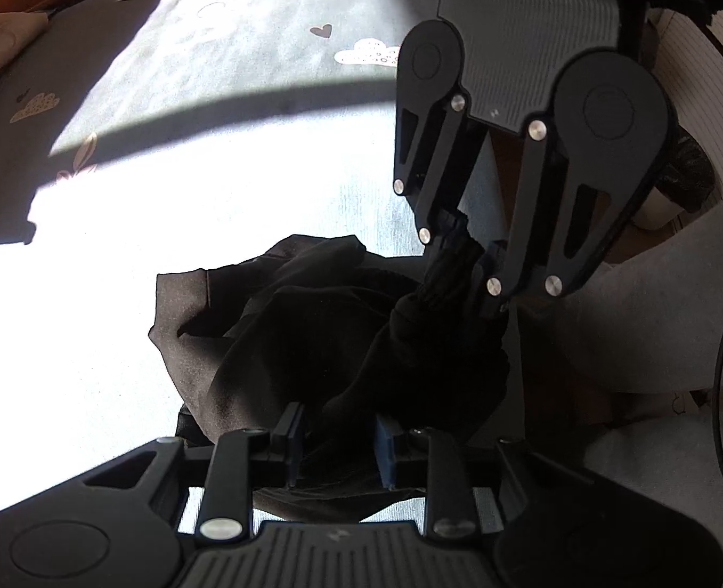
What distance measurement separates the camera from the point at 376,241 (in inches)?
14.50

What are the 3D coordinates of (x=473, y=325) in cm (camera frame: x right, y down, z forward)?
(5.0, 1.4, 17.2)

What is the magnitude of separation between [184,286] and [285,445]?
178 mm

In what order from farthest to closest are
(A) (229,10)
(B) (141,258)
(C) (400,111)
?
(A) (229,10)
(B) (141,258)
(C) (400,111)

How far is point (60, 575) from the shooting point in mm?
35

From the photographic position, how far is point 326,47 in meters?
0.493

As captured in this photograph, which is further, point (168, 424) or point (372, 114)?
point (372, 114)

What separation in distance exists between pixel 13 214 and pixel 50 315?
0.206 m

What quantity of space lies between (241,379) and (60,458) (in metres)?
0.258

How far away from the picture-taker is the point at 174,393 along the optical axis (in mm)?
305

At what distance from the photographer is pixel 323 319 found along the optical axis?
0.212m

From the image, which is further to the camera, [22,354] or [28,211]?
[28,211]

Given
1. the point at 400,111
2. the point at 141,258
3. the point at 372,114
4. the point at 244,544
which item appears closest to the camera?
the point at 244,544

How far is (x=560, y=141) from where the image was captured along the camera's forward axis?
0.124 m

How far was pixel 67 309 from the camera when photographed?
0.332 m

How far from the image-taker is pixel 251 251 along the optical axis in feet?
1.186

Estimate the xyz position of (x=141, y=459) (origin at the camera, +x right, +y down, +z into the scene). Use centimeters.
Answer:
(-5.1, 3.8, 7.6)

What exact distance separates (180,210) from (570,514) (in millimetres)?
414

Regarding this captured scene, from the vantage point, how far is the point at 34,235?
367 millimetres

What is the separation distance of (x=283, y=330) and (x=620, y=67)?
194 mm

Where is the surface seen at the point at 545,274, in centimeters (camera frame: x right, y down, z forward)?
(6.8, -0.8, 13.5)

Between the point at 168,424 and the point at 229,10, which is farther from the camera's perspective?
the point at 229,10

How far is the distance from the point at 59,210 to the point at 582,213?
522 millimetres
